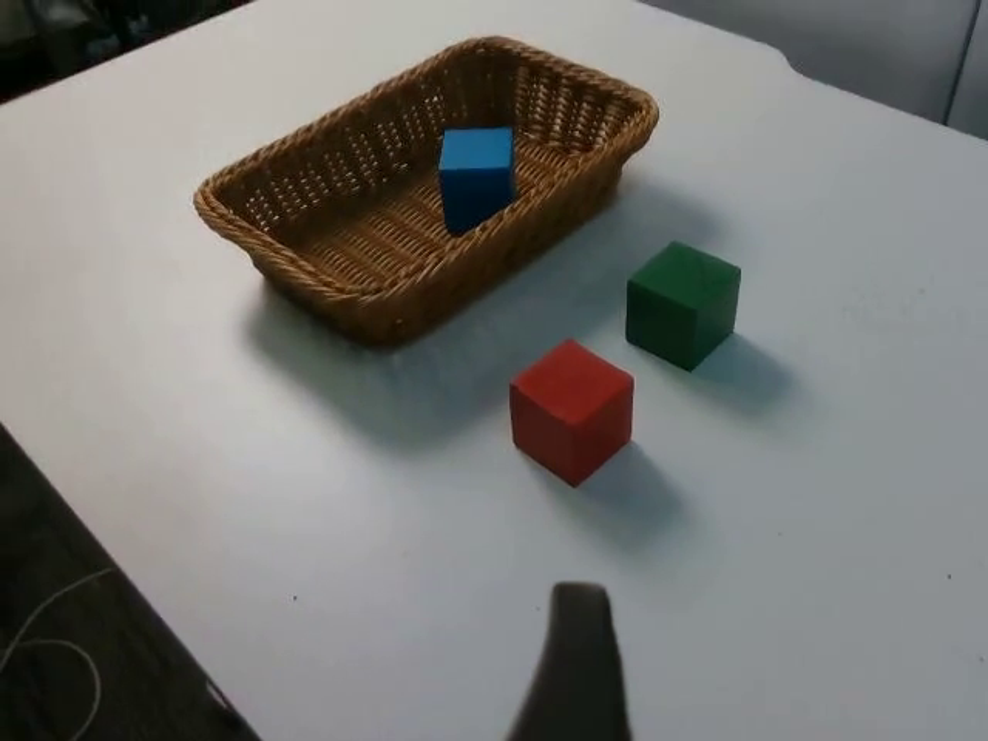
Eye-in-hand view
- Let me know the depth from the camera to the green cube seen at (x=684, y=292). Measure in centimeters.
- Approximately 55.2 centimeters.
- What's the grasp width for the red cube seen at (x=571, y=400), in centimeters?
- Approximately 7.1 centimeters.
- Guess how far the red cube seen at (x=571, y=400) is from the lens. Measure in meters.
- Approximately 0.496 meters.
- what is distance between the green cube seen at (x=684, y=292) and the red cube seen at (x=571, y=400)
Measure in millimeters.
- Approximately 110 millimeters.
